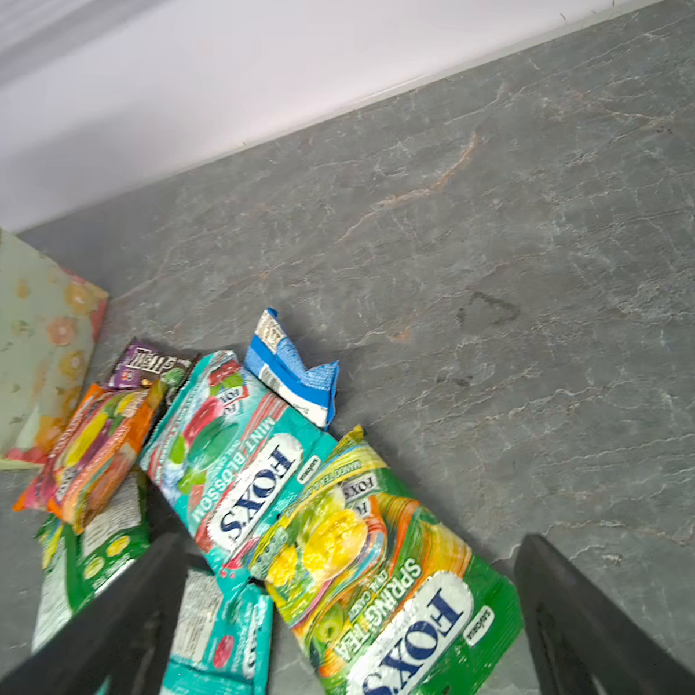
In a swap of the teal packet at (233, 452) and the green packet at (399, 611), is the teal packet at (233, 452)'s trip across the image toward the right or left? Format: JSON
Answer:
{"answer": "right"}
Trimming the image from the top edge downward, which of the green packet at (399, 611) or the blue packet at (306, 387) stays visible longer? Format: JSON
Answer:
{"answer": "the green packet"}
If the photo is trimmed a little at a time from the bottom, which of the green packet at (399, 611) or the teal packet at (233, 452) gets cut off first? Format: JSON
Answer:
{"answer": "the green packet"}
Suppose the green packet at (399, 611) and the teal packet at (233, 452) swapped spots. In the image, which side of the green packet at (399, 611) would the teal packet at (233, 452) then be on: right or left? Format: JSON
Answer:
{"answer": "right"}
